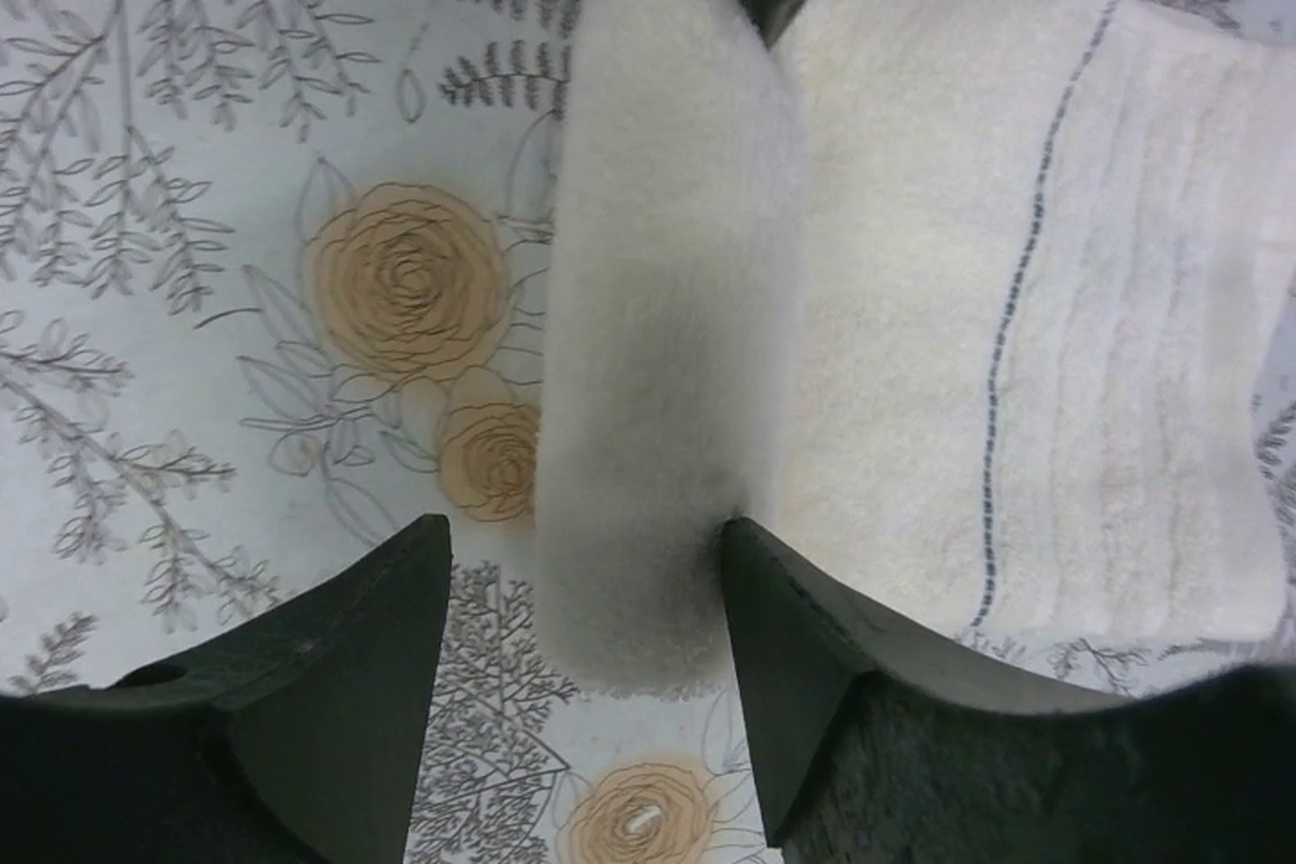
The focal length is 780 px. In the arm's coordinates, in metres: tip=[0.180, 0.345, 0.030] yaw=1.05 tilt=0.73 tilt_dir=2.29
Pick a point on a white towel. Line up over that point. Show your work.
White towel: pixel (684, 179)
Going straight down, the gripper lands at: (581, 528)
Error right in the picture ≈ 0.018 m
Error up in the picture ≈ 0.065 m
Picture right, in the arm's axes = (cos(yaw), sin(yaw)) = (cos(1.05), sin(1.05)) = (0.498, 0.867)
Picture up, in the arm's axes = (-sin(yaw), cos(yaw)) = (-0.867, 0.498)
Move = error right * picture right + error up * picture up = 0.018 * (0.498, 0.867) + 0.065 * (-0.867, 0.498) = (-0.047, 0.048) m
Target = tip + move = (0.180, 0.345) + (-0.047, 0.048) = (0.133, 0.393) m
Length of the move = sqrt((-0.047)^2 + 0.048^2) = 0.067 m
Lined up already (within 0.02 m)? 0.067 >= 0.02, so no
